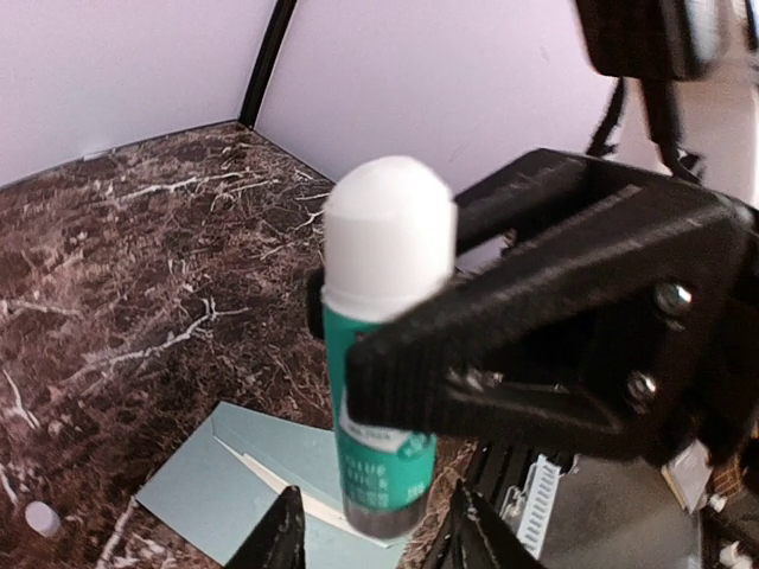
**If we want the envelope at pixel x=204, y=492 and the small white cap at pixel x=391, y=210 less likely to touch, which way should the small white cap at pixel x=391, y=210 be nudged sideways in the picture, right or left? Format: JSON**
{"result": "right"}

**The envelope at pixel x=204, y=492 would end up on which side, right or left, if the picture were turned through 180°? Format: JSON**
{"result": "right"}

